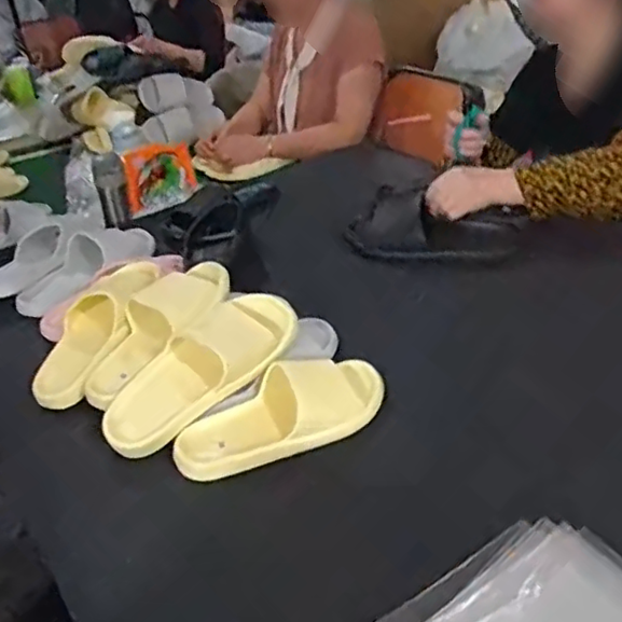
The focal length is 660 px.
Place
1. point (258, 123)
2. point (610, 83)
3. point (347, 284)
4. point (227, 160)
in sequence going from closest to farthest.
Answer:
point (347, 284) → point (610, 83) → point (227, 160) → point (258, 123)

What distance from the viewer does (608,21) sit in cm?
122.9

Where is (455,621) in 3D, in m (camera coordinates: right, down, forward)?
(0.111, 0.240, 0.512)

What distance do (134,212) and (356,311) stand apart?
63.1 centimetres

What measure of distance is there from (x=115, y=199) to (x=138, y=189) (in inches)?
2.22

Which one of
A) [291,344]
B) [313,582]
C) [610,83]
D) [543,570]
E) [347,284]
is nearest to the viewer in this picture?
[543,570]

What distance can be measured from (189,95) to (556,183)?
1669 mm

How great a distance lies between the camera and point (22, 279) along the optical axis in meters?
1.143

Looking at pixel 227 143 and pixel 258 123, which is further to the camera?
pixel 258 123

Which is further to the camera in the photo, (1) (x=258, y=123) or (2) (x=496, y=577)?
(1) (x=258, y=123)

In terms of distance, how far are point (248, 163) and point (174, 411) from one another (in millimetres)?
1300

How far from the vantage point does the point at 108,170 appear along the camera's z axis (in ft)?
4.569

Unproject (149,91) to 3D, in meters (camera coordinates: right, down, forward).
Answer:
(-0.563, -0.764, 2.284)

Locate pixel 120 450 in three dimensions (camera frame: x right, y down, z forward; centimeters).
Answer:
(-21.4, 15.6, 73.0)

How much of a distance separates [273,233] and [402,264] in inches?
9.29

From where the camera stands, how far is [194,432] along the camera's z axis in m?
0.734

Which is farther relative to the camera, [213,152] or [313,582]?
[213,152]

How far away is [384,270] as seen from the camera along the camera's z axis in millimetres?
1127

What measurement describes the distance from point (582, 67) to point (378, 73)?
0.653m

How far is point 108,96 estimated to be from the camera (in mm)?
2271

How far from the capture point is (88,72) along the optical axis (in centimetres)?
229.5

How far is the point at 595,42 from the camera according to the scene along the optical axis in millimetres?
1246

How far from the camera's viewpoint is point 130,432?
73.4cm
